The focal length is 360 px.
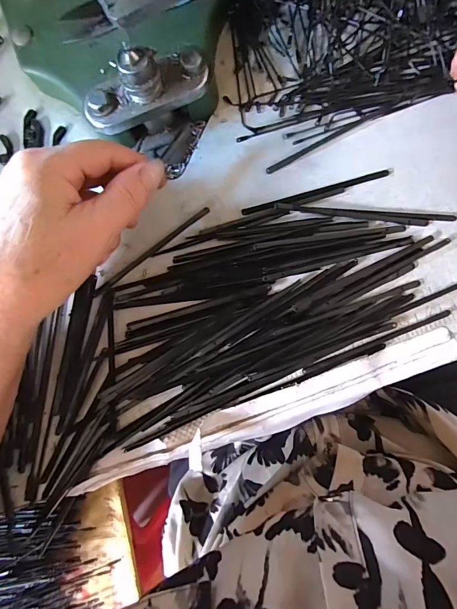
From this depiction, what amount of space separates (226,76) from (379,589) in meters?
0.317

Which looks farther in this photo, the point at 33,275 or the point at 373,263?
the point at 373,263

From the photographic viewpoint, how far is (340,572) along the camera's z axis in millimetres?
179

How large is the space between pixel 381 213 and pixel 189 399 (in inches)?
6.93

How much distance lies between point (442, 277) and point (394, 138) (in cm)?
9.9

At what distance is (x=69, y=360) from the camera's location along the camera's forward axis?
24.6 centimetres

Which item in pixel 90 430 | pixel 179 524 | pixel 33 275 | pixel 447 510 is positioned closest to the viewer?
pixel 33 275

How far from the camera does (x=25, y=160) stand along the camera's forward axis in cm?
17.1

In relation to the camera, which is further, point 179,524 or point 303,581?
point 179,524

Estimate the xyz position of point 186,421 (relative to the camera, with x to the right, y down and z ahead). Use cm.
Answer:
(-2.7, 7.6, 23.5)

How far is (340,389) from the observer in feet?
0.754

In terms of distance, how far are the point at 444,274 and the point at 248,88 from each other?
0.184 m

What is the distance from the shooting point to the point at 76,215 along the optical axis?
7.07 inches

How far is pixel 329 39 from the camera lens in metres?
0.241

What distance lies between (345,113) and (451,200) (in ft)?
0.301

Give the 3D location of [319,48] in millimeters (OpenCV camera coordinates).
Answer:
(62, -174, 245)

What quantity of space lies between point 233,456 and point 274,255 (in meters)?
0.227

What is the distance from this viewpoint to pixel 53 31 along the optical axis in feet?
0.809

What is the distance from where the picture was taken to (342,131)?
24.6 cm

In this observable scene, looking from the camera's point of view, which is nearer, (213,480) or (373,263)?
(373,263)

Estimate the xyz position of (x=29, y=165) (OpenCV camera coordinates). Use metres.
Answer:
(-0.095, -0.066, 0.171)

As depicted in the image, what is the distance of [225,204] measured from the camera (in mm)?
249

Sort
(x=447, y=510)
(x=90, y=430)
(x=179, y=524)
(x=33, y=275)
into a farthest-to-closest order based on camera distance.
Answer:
(x=179, y=524) > (x=90, y=430) > (x=447, y=510) > (x=33, y=275)
